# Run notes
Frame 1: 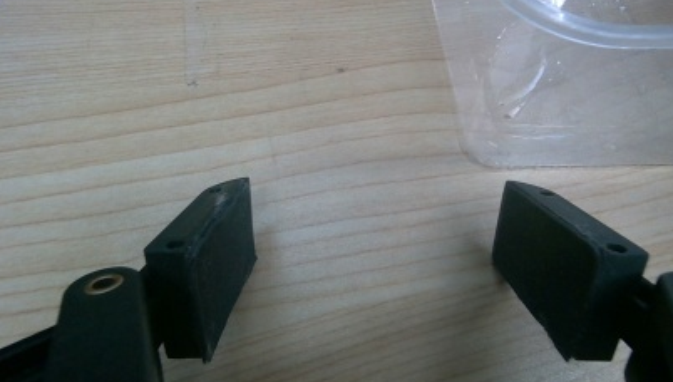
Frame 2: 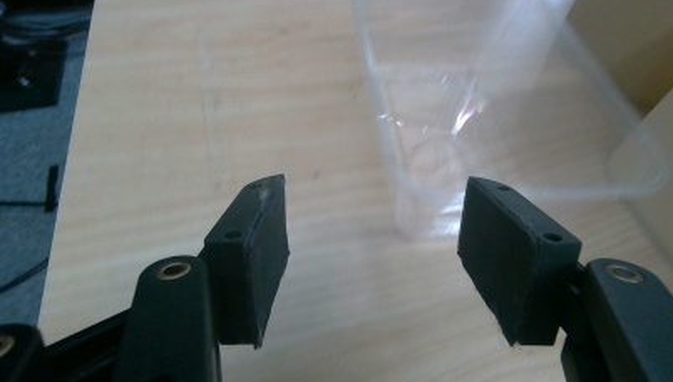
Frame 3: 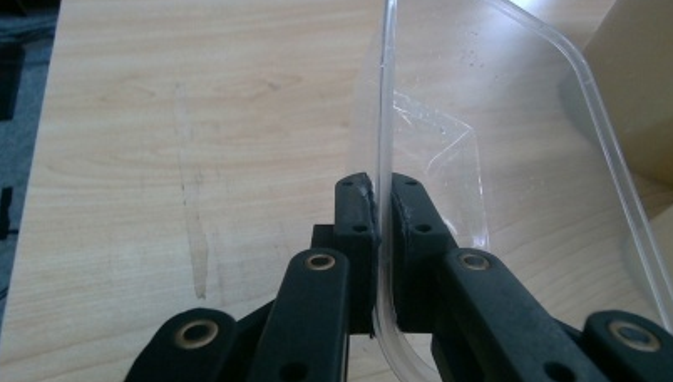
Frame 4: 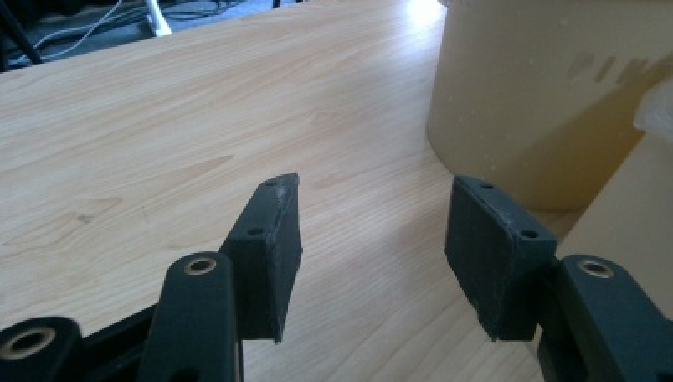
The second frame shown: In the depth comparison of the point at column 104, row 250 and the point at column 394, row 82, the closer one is the point at column 104, row 250.
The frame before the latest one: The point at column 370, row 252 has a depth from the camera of 0.08 metres.
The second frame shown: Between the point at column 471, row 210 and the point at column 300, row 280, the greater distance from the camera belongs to the point at column 300, row 280.
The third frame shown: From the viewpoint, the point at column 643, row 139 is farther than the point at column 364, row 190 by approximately 0.13 metres.
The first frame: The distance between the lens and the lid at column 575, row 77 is 0.14 metres.
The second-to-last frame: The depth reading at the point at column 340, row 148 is 0.24 metres.
